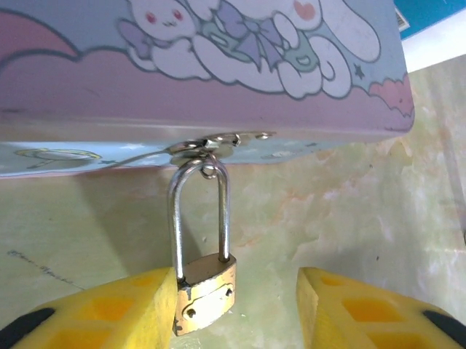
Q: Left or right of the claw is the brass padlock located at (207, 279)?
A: Left.
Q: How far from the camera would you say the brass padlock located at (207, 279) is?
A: 108 millimeters.
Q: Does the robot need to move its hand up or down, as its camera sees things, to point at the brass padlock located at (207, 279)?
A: Down.
